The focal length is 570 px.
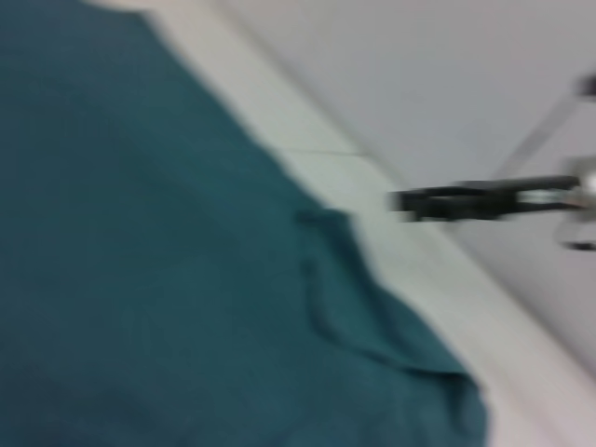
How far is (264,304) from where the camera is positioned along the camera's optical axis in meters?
0.422

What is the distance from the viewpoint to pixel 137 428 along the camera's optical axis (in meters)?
0.287

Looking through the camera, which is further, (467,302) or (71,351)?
(467,302)

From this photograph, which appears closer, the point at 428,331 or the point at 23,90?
the point at 23,90

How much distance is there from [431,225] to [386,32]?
13.76 inches

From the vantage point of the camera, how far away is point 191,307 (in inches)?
14.65

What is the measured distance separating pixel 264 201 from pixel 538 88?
19.76 inches

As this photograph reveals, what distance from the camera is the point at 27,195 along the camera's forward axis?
0.356 m

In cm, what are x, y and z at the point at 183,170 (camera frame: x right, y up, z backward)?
(-9.3, 4.8, -49.0)

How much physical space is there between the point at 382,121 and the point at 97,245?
26.91 inches

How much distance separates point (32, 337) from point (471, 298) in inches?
20.88

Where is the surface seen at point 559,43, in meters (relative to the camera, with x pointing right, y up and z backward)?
(0.372, 0.256, -0.797)

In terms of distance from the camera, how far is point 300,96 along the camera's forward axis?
851 mm

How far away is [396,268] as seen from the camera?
61.4 cm

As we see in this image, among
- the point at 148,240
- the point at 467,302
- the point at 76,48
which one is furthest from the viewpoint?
the point at 467,302

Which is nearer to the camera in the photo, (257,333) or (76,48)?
(257,333)

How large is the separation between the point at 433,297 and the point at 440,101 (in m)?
0.397

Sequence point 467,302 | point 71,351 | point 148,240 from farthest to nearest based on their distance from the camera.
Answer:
1. point 467,302
2. point 148,240
3. point 71,351

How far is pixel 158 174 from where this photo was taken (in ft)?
1.514

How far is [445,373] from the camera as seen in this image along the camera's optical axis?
511mm

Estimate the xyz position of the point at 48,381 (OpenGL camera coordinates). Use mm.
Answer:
(-117, -75, -276)

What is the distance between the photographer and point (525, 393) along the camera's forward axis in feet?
1.940

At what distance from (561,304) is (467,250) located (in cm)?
16.3
